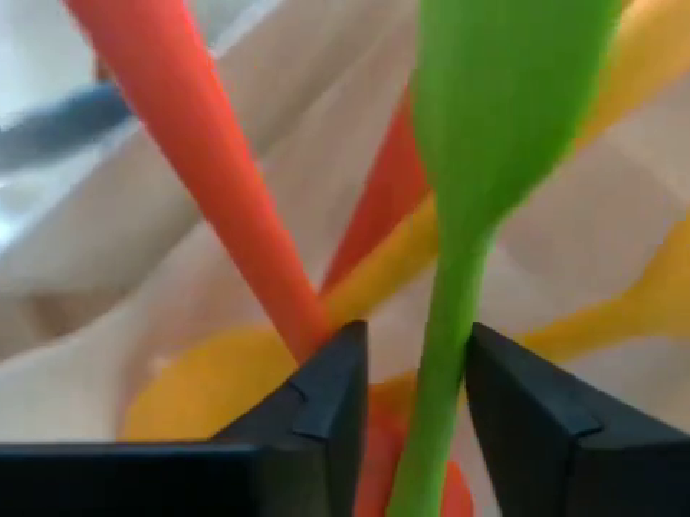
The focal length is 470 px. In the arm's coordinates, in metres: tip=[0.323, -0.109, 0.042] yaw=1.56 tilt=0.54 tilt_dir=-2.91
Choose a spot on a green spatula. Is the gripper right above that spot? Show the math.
Green spatula: at (485, 187)
Spot straight below the gripper: (422, 337)
Error right in the picture ≈ 0.013 m
Error up in the picture ≈ 0.026 m
Picture right, in the arm's axes = (cos(yaw), sin(yaw)) = (cos(1.56), sin(1.56)) = (0.011, 1.000)
Picture up, in the arm's axes = (-sin(yaw), cos(yaw)) = (-1.000, 0.011)
Move = error right · picture right + error up · picture up = 0.013 · (0.011, 1.000) + 0.026 · (-1.000, 0.011) = (-0.026, 0.013) m
Goal = tip + move = (0.323, -0.109) + (-0.026, 0.013) = (0.297, -0.096) m
Length of the move = √((-0.026)² + 0.013²) = 0.029 m
Lined up (within 0.02 m)? 0.029 ≥ 0.02, so no
